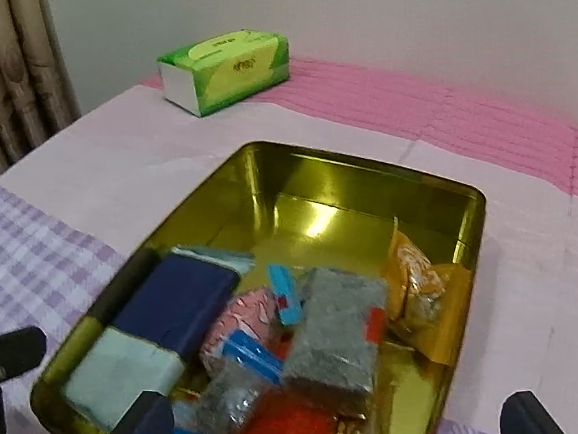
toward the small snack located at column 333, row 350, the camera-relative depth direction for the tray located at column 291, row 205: closer
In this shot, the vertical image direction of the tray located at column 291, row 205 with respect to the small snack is up.
